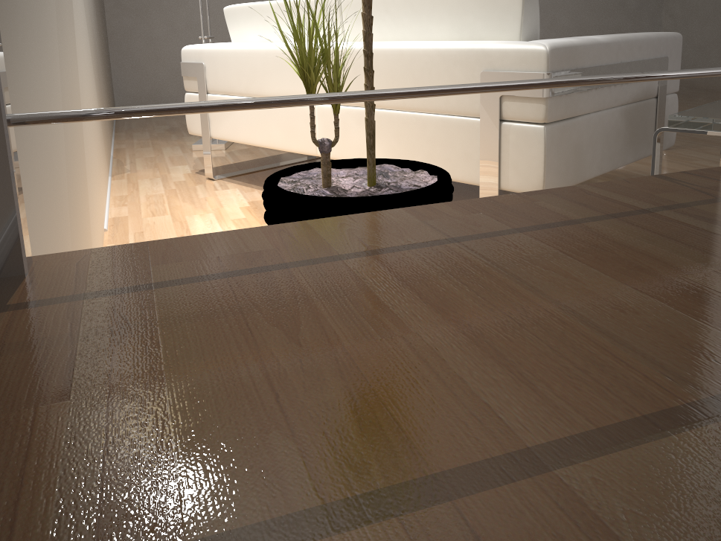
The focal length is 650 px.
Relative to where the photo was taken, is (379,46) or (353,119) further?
(353,119)

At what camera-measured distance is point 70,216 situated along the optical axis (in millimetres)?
1147

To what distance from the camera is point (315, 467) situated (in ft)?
0.93

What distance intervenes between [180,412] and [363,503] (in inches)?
4.2

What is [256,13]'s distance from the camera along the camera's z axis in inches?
97.9

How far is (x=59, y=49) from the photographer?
1.20m

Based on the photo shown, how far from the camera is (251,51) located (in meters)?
2.36

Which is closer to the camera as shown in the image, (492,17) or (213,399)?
(213,399)

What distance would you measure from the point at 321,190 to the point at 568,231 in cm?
72

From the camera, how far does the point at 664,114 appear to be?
209cm

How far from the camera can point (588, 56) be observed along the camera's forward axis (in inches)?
65.7

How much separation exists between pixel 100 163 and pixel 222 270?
1976mm

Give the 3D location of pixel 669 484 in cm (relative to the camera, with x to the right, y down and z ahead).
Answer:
(12, 8, 27)

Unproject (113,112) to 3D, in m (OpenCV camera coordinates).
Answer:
(-0.19, -0.12, 0.49)

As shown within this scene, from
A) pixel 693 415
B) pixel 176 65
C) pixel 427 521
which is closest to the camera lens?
pixel 427 521

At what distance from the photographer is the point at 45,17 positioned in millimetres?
1030

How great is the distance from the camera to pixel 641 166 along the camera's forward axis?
279cm

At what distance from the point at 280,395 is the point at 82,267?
26 cm

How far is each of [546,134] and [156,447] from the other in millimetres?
1482

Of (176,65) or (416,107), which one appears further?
(176,65)

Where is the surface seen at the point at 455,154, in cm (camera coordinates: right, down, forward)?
(27, -33, 182)

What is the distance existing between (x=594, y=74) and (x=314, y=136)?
0.91 metres

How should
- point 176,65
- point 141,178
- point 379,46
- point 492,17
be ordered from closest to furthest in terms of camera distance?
point 492,17 < point 379,46 < point 141,178 < point 176,65
